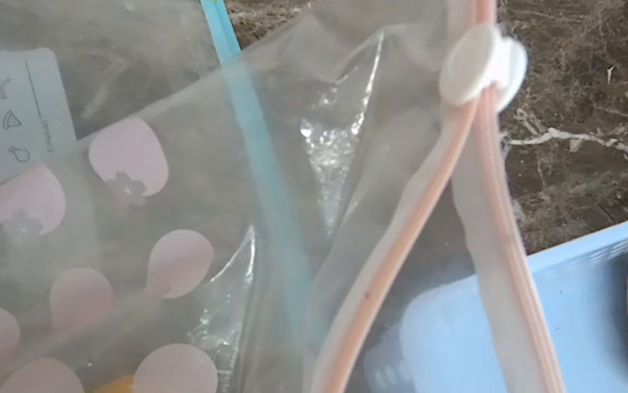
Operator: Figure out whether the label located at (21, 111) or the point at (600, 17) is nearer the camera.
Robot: label located at (21, 111)
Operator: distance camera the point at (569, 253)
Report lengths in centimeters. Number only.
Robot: 23.5
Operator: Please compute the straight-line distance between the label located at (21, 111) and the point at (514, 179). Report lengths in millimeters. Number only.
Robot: 289
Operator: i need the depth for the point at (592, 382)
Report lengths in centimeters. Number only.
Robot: 27.8
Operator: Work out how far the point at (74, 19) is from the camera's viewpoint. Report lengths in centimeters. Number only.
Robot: 29.0
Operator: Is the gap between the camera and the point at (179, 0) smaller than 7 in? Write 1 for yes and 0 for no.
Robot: 0
